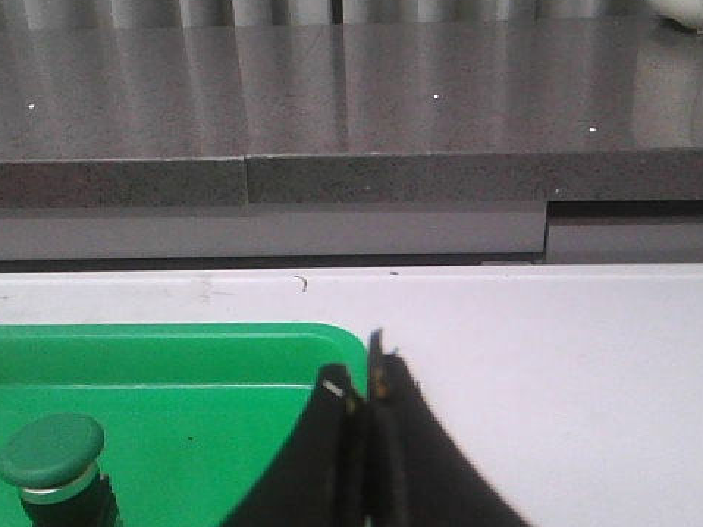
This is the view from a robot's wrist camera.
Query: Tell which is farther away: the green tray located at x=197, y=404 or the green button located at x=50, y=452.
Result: the green tray
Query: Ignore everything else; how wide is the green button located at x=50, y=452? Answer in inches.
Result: about 1.4 in
